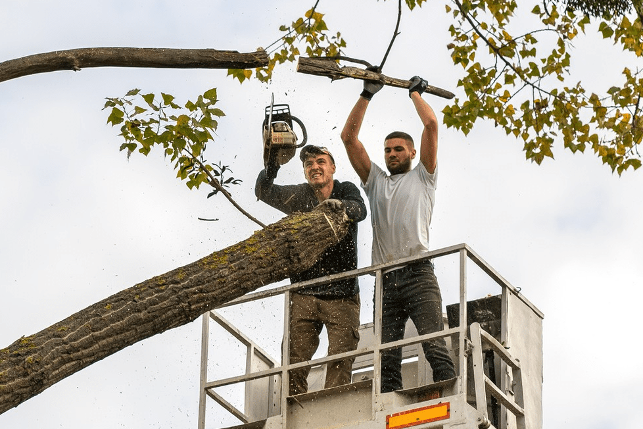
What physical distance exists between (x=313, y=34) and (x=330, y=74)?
15.6 ft

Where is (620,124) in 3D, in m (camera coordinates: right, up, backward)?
(2.01, 0.60, -21.46)

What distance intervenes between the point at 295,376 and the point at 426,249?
1309 mm

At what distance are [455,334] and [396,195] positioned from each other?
1.49m

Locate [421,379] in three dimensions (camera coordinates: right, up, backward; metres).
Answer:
(0.55, -0.90, -17.48)

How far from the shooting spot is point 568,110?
21673mm

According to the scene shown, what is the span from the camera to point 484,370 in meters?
17.2

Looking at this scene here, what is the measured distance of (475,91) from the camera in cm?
2195

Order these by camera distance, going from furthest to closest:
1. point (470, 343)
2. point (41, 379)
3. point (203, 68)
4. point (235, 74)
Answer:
point (235, 74) → point (470, 343) → point (203, 68) → point (41, 379)

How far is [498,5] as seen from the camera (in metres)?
22.4

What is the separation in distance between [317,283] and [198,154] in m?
1.08

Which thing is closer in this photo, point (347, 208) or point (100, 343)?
point (100, 343)

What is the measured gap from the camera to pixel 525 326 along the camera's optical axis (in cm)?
1826

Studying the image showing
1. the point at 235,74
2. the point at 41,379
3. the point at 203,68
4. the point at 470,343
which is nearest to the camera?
the point at 41,379

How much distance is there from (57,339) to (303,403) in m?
5.46

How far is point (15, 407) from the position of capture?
11.9 metres

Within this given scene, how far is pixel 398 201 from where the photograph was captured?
17.9 m

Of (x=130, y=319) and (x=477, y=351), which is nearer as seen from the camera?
(x=130, y=319)

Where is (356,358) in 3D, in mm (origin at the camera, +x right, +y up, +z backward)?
(209, -874, -19287)

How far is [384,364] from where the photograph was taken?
17.3 m

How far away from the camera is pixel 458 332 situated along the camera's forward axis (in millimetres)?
16424

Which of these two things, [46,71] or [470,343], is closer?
[46,71]

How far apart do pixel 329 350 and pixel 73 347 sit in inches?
239
